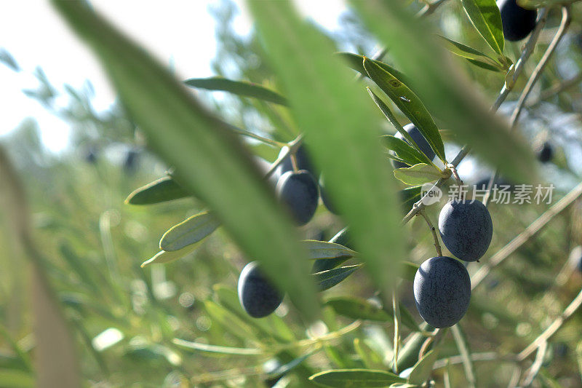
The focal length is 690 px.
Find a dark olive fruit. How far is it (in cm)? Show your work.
Position in the image: (441, 291)
Endpoints: (441, 256), (442, 327)
Size in pixels = √((442 − 441)² + (327 − 256)²) = 71 px
Real size ≈ 2.1 cm
Depth = focal length × real size ÷ size in pixels = 690 × 2.1 ÷ 71 = 20.4 cm
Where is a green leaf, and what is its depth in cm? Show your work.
Position in the image: (407, 105)
Endpoints: (364, 57), (446, 159)
Size in pixels = √((446 − 364)² + (159 − 57)²) = 131 px
Real size ≈ 3.8 cm
Depth = focal length × real size ÷ size in pixels = 690 × 3.8 ÷ 131 = 20.0 cm
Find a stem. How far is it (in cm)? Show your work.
Position in the image: (433, 233)
Endpoints: (423, 209), (441, 255)
Size in pixels = √((441 − 423)² + (255 − 209)²) = 49 px
Real size ≈ 1.6 cm
Depth = focal length × real size ÷ size in pixels = 690 × 1.6 ÷ 49 = 22.5 cm
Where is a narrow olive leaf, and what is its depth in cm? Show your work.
Position in the image: (237, 88)
Endpoints: (184, 81), (284, 97)
Size in pixels = √((284 − 184)² + (97 − 81)²) = 101 px
Real size ≈ 3.5 cm
Depth = focal length × real size ÷ size in pixels = 690 × 3.5 ÷ 101 = 23.9 cm
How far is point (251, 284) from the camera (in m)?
0.247
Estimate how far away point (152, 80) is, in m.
0.110
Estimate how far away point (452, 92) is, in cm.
11.3
